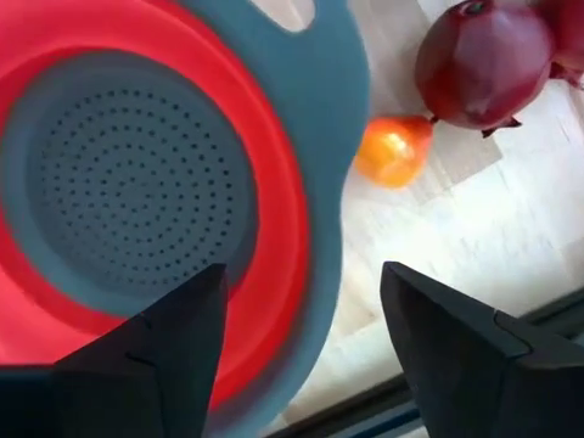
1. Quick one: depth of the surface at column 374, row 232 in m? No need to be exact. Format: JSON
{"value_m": 0.20}
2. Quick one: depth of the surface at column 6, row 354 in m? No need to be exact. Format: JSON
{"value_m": 0.19}
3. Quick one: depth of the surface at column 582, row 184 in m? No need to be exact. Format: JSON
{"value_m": 0.19}
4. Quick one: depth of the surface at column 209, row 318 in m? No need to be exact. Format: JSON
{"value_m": 0.08}
